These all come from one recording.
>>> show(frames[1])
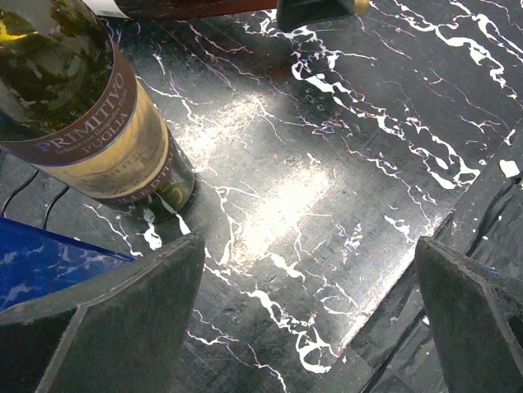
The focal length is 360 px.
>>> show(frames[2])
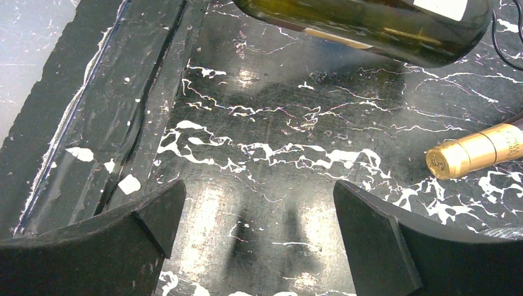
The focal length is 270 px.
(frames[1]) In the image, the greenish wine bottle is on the left.
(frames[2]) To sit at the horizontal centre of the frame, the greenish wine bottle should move left.
